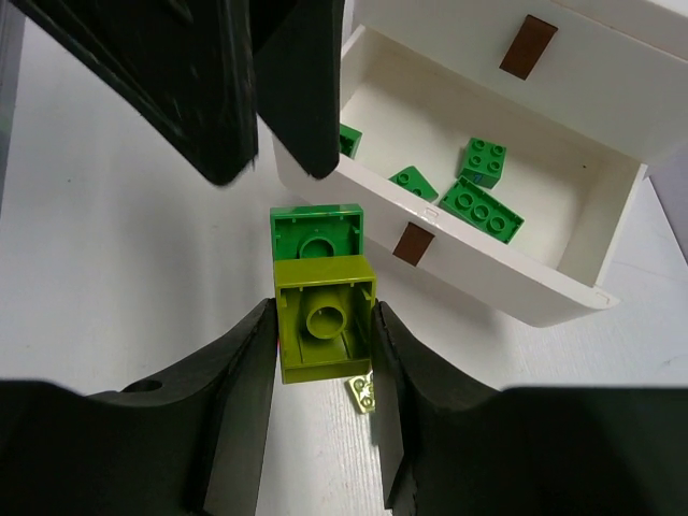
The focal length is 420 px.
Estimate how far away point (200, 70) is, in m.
0.095
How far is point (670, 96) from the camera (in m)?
0.255
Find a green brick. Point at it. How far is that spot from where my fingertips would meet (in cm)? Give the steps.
Where the fingertips would meet: at (326, 311), depth ~ 14.9 cm
Green brick: at (469, 203), depth ~ 34.9 cm
Ahead = object depth - fingertip depth = 34.9 - 14.9 = 20.0 cm
Right of the fingertips ~ 11.0 cm
Down from the fingertips ~ -6.7 cm
Straight-line distance = sqrt(ahead**2 + right**2 + down**2) = sqrt(20.0**2 + 11.0**2 + (-6.7)**2) = 23.8 cm
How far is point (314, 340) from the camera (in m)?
0.143
